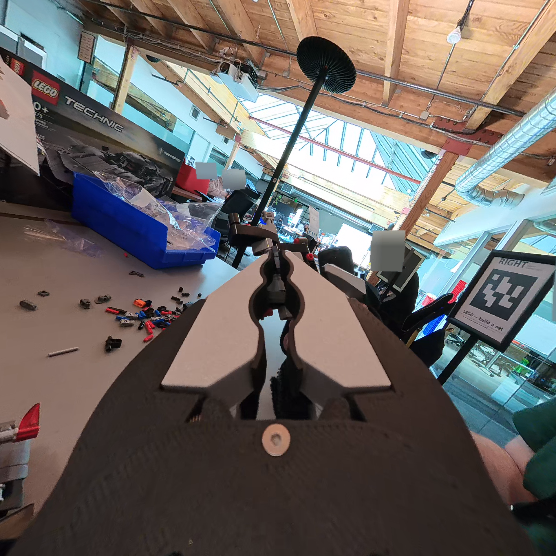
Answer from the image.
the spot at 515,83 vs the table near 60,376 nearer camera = table near 60,376
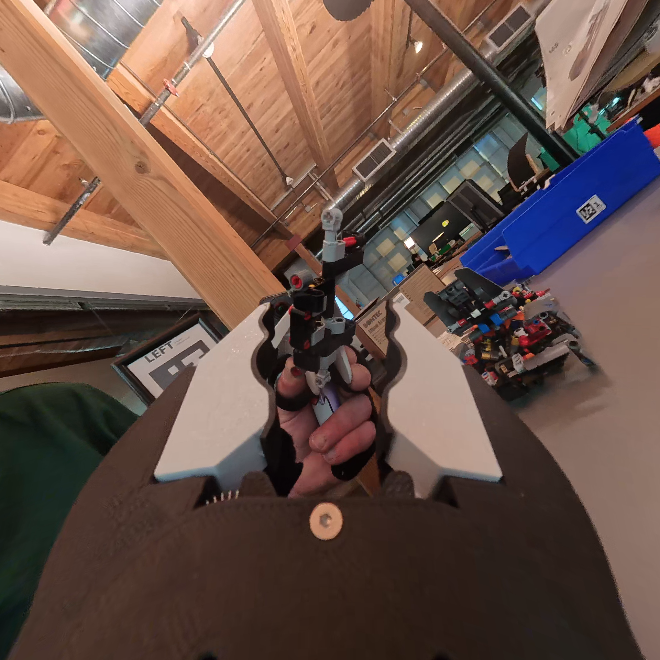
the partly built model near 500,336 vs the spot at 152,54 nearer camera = partly built model near 500,336
